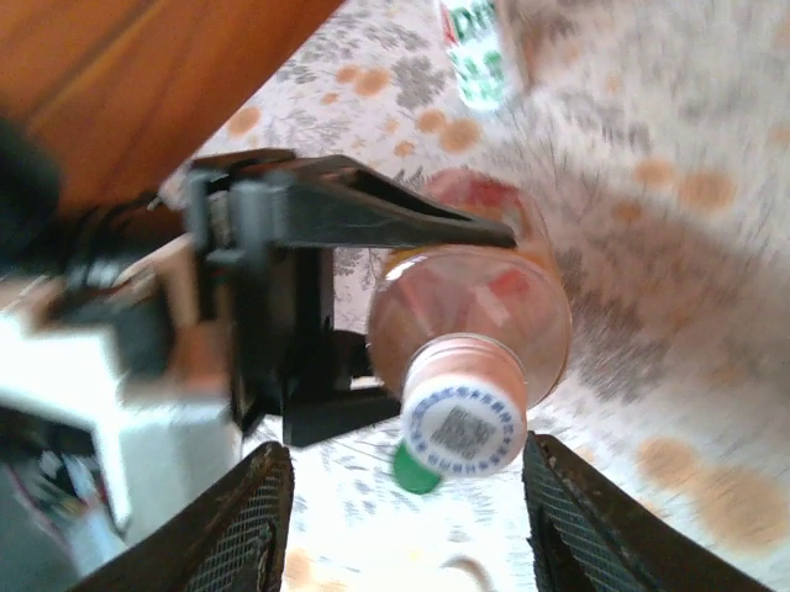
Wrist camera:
For a close-range photo scan at the same distance, which of the white cap near (x=464, y=385) or the printed code near (x=464, y=432) would take fewer shots to cover completely?
The printed code

If held right in front of the wrist camera, which would block more of the view, the printed code near (x=464, y=432) or the white cap near (x=464, y=385)?
The white cap

Ranking the objects by how close they appear to the image's bottom edge, closest first, does the dark green cap near (x=410, y=474) rank above the white cap near (x=464, y=385)?
Yes

